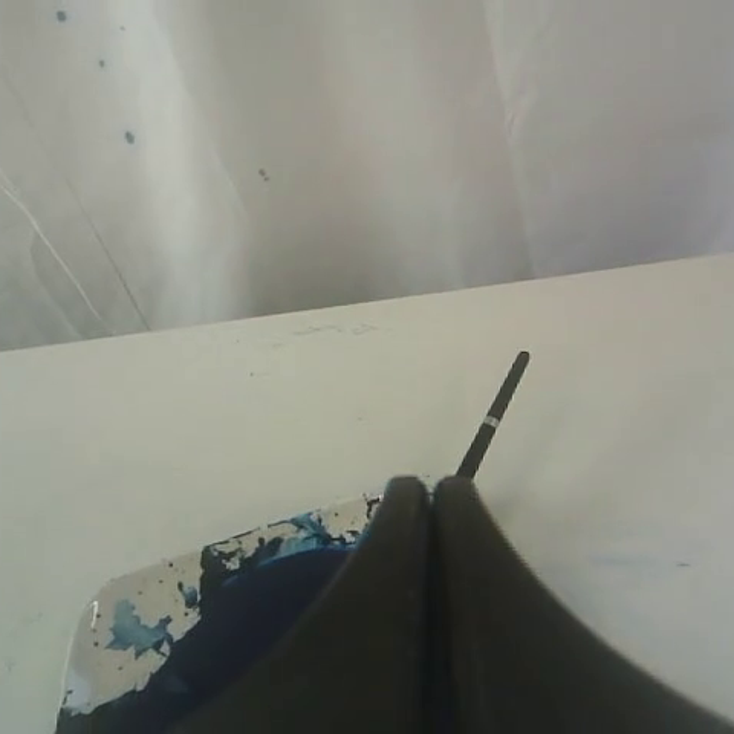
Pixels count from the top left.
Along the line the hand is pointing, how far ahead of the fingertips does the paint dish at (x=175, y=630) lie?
0.249m
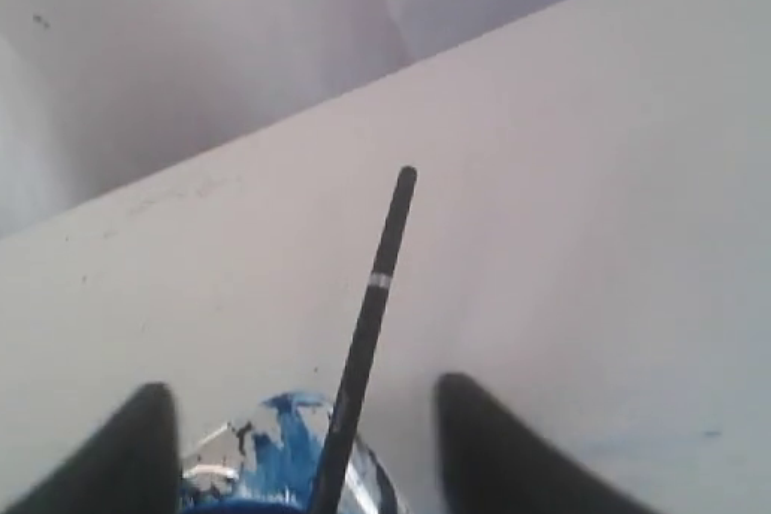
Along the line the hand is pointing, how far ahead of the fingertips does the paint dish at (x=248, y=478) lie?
0.158m
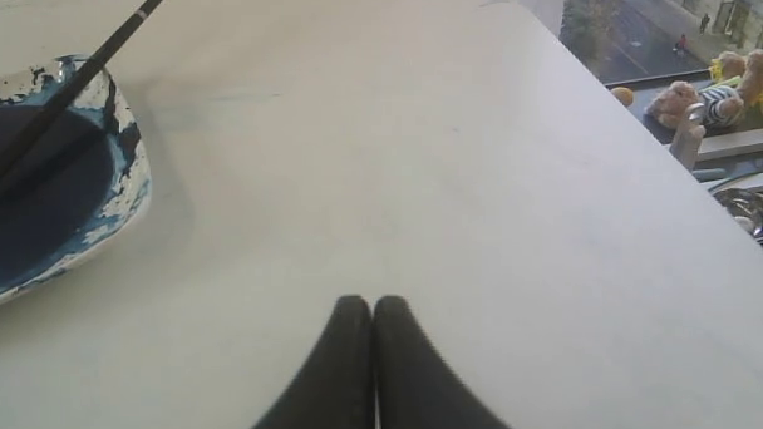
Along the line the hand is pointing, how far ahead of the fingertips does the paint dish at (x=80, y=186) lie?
0.251m
